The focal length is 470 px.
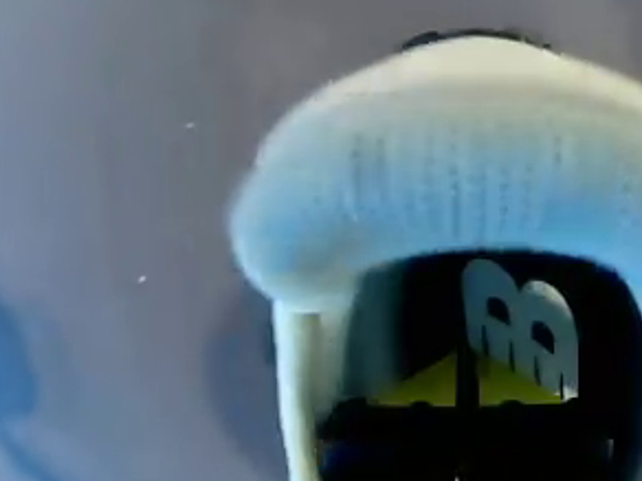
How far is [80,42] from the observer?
19.0cm

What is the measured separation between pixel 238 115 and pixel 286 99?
0.064 ft

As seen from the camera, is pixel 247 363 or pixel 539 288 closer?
pixel 539 288

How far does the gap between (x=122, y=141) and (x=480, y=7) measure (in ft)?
0.492

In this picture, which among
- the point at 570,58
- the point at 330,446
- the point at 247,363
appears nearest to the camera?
the point at 330,446

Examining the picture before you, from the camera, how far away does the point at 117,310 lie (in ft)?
0.615

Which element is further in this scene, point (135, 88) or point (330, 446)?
point (135, 88)

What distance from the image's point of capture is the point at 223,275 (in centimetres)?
16.9

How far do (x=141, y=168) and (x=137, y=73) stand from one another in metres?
0.039

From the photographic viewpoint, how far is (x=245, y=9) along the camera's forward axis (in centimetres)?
16.1

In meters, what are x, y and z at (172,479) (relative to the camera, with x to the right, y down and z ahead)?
(-0.076, 0.109, 0.188)

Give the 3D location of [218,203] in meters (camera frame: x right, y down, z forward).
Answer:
(-0.038, -0.012, 0.167)

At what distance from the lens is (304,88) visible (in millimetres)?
155

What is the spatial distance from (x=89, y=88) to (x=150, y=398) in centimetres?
13.4

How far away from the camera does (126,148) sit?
181mm

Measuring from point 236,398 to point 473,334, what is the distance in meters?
0.105

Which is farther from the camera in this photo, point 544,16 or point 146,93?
point 146,93

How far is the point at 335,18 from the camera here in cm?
15.0

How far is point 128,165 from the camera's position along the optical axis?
180 millimetres

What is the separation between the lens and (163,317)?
17.9 centimetres

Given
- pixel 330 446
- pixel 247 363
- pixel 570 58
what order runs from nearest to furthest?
pixel 330 446 < pixel 570 58 < pixel 247 363

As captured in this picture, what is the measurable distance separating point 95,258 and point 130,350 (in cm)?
4.1

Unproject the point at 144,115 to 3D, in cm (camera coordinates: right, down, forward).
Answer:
(-7.5, -4.7, 17.7)
